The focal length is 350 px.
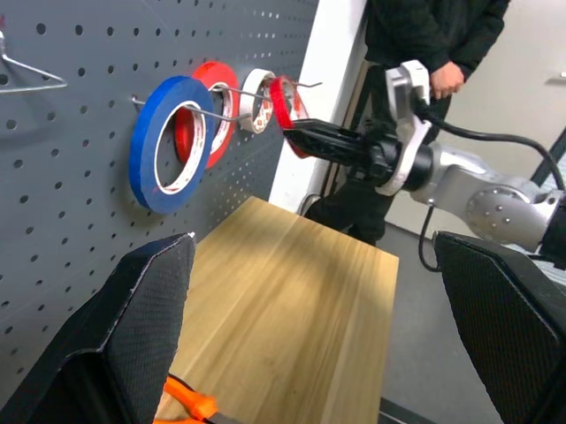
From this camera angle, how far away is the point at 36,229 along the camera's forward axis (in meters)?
0.224

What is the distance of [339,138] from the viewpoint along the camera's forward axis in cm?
34.8

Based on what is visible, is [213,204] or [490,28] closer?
[213,204]

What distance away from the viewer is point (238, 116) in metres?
0.421

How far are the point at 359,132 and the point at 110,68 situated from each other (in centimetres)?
23.5

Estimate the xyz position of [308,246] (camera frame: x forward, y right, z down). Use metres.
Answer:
(0.544, 0.041, 0.052)

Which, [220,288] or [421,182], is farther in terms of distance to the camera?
[220,288]

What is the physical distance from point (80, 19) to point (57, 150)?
0.259 feet

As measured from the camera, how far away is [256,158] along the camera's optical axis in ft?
1.906

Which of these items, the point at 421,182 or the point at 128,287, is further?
the point at 421,182

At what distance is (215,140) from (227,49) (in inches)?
3.77

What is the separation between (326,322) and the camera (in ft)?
1.376

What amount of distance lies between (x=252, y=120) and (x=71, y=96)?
25.4cm

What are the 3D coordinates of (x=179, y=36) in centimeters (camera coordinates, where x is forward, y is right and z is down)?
(27.9, -8.4, -14.5)

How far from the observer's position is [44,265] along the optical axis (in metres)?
0.243

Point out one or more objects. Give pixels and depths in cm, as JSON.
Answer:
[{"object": "person", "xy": [433, 34], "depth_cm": 95.7}]

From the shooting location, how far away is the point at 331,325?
1.372ft

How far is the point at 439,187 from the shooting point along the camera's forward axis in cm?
34.8
